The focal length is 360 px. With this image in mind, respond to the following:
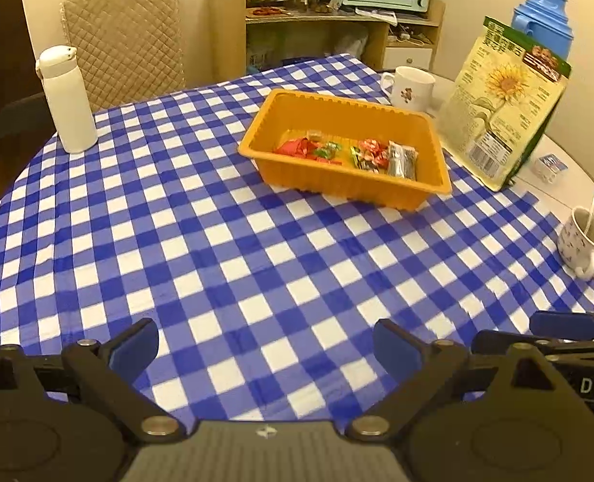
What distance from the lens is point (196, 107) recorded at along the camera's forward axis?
633mm

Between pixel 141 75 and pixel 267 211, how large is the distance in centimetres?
104.2

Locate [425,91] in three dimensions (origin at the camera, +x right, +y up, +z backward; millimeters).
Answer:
(259, 291, -633)

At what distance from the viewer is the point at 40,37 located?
0.945 m

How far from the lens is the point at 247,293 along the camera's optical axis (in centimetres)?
37.4

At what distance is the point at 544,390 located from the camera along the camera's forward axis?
2.66 inches

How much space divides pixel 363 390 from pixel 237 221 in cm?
25.1

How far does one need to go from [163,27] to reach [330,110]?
0.911 metres

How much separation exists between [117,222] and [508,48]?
26.29 inches

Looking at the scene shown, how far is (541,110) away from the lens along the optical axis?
17.19 inches

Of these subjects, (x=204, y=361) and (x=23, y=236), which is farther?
(x=23, y=236)

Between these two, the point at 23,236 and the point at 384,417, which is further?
the point at 23,236

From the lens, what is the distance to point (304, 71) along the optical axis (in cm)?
77.1

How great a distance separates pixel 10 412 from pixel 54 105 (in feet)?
1.898

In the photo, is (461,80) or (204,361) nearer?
(204,361)

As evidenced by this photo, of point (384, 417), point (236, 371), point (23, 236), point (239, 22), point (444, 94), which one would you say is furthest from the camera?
point (239, 22)

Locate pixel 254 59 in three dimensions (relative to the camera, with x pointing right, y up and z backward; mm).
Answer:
(-169, 779, -1398)

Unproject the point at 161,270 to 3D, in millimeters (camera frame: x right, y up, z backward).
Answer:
(-151, -33, -381)

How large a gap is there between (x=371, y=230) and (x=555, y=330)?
27.9cm

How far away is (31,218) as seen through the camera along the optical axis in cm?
41.5

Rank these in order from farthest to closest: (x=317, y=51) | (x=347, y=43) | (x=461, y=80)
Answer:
(x=317, y=51)
(x=347, y=43)
(x=461, y=80)

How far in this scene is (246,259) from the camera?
0.405 metres

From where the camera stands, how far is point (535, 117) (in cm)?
44.6
